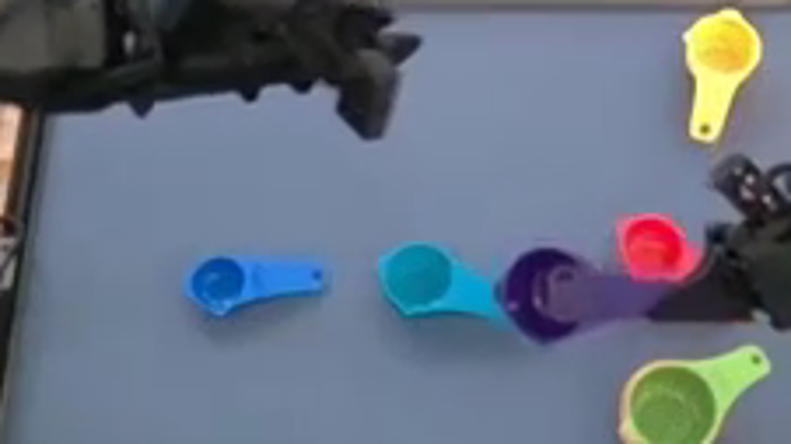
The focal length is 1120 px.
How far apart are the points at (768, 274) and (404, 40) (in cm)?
30.5
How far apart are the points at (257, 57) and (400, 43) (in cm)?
12.3
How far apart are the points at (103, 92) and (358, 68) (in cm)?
16.2
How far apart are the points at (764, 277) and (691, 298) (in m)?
0.09
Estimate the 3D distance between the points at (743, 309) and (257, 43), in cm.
39.1
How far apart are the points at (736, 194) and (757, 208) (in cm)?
1.8
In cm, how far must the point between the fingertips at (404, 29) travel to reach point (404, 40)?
3.1
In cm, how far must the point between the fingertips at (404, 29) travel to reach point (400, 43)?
3.3
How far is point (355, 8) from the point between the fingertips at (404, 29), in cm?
4.2
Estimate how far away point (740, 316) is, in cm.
81.0
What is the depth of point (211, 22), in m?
0.67
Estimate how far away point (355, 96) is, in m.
0.74
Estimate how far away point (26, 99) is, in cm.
68.2
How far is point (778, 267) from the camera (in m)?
0.74
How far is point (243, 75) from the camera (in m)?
0.74
